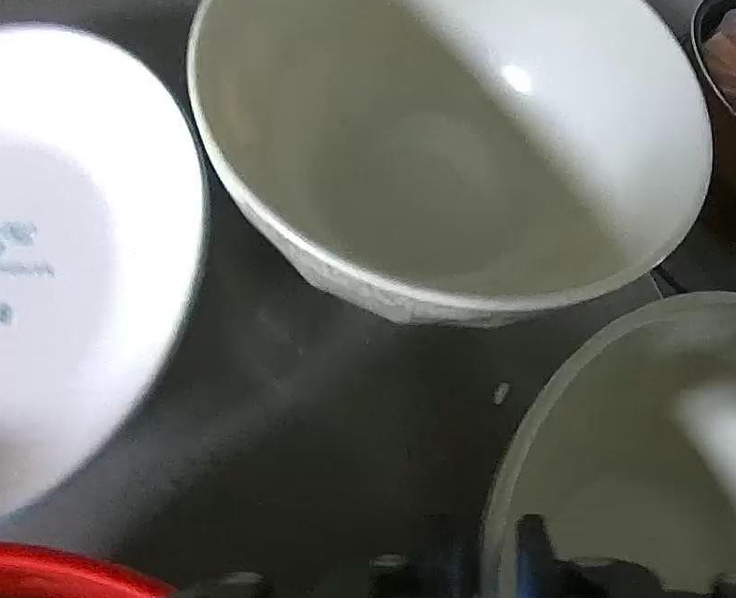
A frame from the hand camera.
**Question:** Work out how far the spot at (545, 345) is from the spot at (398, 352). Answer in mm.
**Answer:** 51 mm.

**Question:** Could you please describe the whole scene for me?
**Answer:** Several pieces of pale kitchenware sit on a dark grey surface, some of them partly out of view. Part of a red object shows at the bottom left, and some dark shapes run along the bottom edge. Light and shadow fall across the scene, and a small pale speck lies on the surface.

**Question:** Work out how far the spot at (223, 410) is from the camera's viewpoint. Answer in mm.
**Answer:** 203 mm.

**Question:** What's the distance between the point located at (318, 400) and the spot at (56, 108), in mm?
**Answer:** 138 mm.

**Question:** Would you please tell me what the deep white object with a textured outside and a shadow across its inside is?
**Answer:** A bowl

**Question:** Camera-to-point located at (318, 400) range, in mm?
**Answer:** 208 mm.

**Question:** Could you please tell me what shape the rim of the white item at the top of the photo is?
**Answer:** Round, seen as an oval

